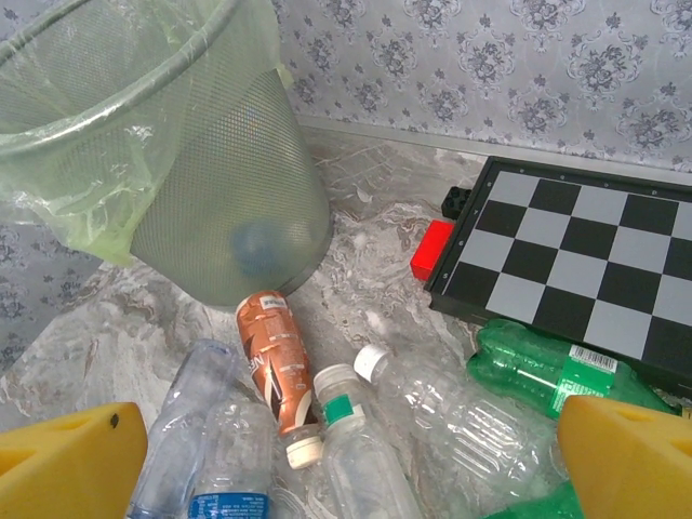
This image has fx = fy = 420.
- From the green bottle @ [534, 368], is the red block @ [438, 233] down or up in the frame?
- Up.
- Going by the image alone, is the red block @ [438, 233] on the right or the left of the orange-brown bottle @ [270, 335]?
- Right.
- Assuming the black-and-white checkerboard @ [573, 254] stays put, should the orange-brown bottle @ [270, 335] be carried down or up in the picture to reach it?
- Up.
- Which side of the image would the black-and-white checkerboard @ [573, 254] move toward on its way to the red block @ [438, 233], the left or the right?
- Left.
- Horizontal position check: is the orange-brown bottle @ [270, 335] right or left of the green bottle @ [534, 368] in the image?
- Left.
